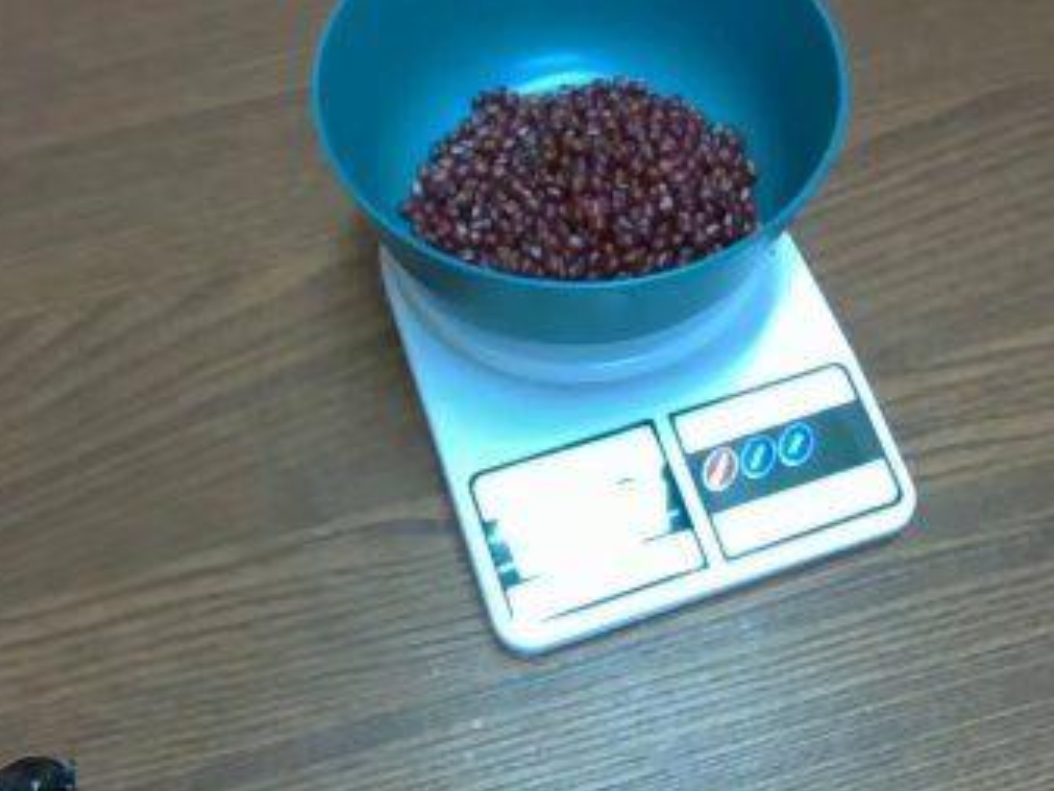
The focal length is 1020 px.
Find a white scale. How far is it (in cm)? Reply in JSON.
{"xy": [673, 461], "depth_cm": 35.2}
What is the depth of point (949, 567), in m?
0.357
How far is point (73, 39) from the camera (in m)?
0.466
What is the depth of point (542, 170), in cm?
36.9
